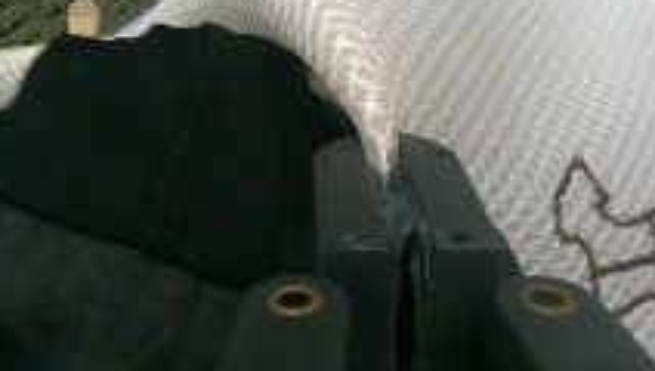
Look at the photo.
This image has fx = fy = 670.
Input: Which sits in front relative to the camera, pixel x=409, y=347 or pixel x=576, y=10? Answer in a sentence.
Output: In this photo, of pixel x=409, y=347 and pixel x=576, y=10, the one closer to the camera is pixel x=409, y=347.
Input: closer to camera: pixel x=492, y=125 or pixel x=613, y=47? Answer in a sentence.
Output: Of pixel x=492, y=125 and pixel x=613, y=47, the one in front from the camera's view is pixel x=492, y=125.
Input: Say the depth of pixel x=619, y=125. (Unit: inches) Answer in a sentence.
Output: The distance from the camera to pixel x=619, y=125 comes out to 7.3 inches.
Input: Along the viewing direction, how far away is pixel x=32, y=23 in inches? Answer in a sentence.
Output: The picture puts pixel x=32, y=23 at a depth of 12.4 inches.
